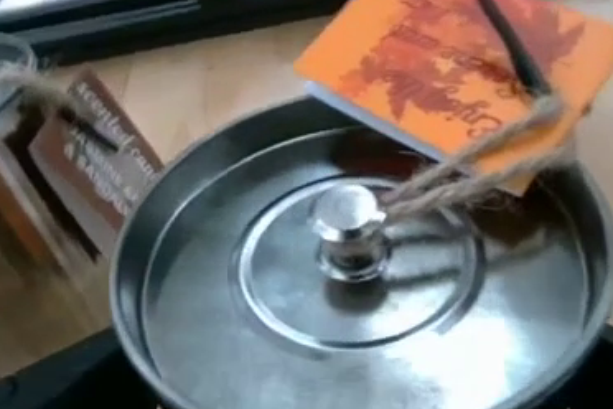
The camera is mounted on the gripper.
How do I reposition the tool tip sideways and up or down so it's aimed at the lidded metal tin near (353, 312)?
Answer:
Shift it 5 mm left and 16 mm up.
